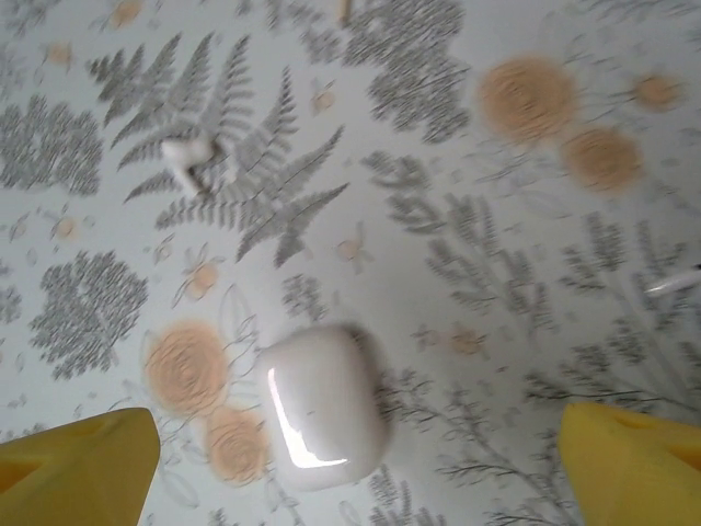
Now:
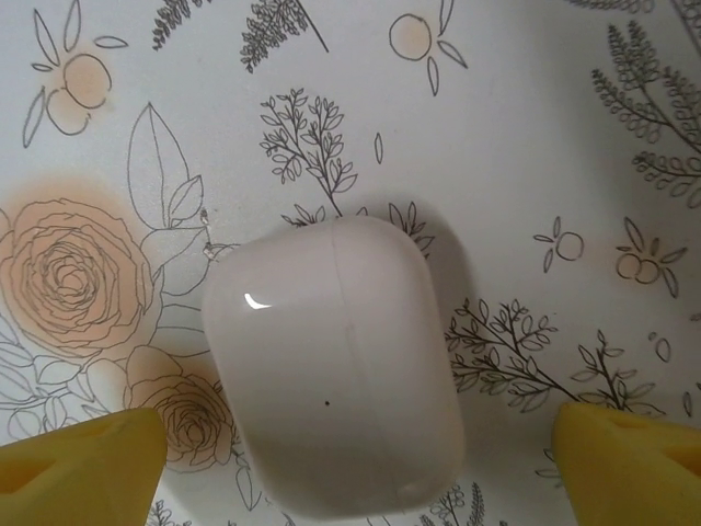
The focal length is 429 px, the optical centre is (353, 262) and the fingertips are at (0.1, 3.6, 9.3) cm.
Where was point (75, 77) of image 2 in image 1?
[200, 275]
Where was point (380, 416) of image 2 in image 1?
[335, 419]
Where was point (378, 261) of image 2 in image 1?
[332, 345]
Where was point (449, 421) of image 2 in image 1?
[372, 423]
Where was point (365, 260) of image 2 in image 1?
[326, 345]
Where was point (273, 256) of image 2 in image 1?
[285, 346]
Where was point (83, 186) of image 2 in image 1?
[198, 324]
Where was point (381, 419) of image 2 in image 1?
[336, 420]
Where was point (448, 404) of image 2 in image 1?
[371, 415]
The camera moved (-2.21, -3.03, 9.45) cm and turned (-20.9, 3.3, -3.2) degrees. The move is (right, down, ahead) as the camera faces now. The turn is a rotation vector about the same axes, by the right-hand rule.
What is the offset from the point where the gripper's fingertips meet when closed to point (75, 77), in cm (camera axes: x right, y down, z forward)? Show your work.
In image 1: (200, 275)
Lens distortion: small
Corrected for the turn = (200, 275) rotated by (20.9, -3.3, 3.2) degrees = (165, 101)
Parallax in x = 165 - 75 = 90 px
Pixels from centre = 165 - 353 = -188 px
Depth = (focal length * move right - pixels from centre * move ahead) / parallax = (429 * (-2.21) - (-188) * 9.45) / 90 = (-948.09 - (-1776.6)) / 90 = 828.51 / 90 = 9.2 cm
Right of the camera ~ -6.1 cm
Down from the camera ~ -4.1 cm
From the fingertips = (right, down, depth) - fingertips = (-6.1, -4.1, 9.2) - (0.1, 3.6, 9.3) = (-6.2, -7.7, -0.1) cm
Between the fingers? no
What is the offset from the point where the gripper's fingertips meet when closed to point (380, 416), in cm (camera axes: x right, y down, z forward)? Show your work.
In image 1: (335, 419)
Lens distortion: small
Corrected for the turn = (335, 419) rotated by (20.9, -3.3, 3.2) degrees = (308, 255)
Parallax in y = 255 - 416 = -161 px
Pixels from centre = 255 - 262 = -7 px
Depth = (focal length * move down - pixels from centre * move ahead) / parallax = (429 * (-3.03) - (-7) * 9.45) / (-161) = (-1299.87 - (-66.15)) / (-161) = -1233.72 / (-161) = 7.7 cm
Right of the camera = (x - centre x) * depth / focal length = (380 - 353) * 7.7 / 429 = 0.5 cm
Down from the camera = (y - centre y) * depth / focal length = (416 - 262) * 7.7 / 429 = 2.8 cm
From the fingertips = (right, down, depth) - fingertips = (0.5, 2.8, 7.7) - (0.1, 3.6, 9.3) = (0.4, -0.8, -1.6) cm
Between the fingers? maybe
